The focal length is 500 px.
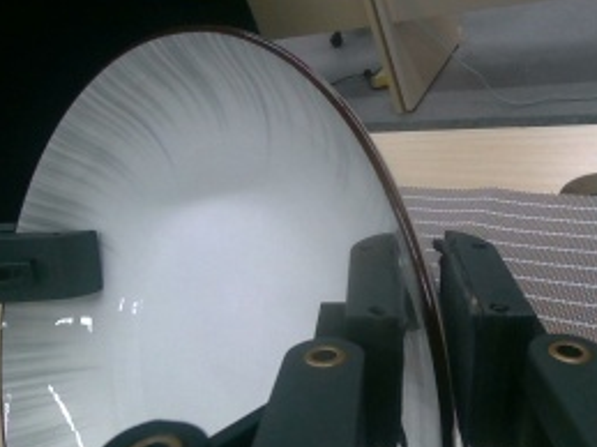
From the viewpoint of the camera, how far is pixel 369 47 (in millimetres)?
2429

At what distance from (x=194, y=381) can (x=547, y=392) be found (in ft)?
0.471

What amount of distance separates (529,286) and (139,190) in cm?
20.8

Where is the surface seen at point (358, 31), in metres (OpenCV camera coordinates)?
(0.323, -1.016, 2.651)

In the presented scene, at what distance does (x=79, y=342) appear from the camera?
0.198m

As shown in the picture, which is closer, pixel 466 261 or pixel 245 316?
pixel 466 261

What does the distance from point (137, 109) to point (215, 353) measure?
3.30 inches

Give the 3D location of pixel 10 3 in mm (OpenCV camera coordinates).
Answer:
(-519, -402, 1011)

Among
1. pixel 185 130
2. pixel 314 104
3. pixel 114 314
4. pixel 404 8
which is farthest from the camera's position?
pixel 404 8

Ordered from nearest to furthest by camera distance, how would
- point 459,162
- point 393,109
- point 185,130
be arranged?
point 185,130 → point 459,162 → point 393,109

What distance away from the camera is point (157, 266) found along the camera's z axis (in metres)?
0.188

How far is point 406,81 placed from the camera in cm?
178.4

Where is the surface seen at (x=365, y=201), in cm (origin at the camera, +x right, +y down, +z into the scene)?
(1.6, -0.5, 11.9)

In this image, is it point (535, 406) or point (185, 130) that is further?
point (185, 130)

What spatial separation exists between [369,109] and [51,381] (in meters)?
1.873

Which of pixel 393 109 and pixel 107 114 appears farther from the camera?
pixel 393 109

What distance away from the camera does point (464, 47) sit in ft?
6.889

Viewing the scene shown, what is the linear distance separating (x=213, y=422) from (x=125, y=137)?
0.100m

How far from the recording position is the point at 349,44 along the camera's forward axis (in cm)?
254.7

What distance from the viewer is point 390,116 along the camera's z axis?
6.103 ft

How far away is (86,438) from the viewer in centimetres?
19.2

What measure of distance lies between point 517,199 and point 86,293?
0.263 m

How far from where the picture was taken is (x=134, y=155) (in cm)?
17.8
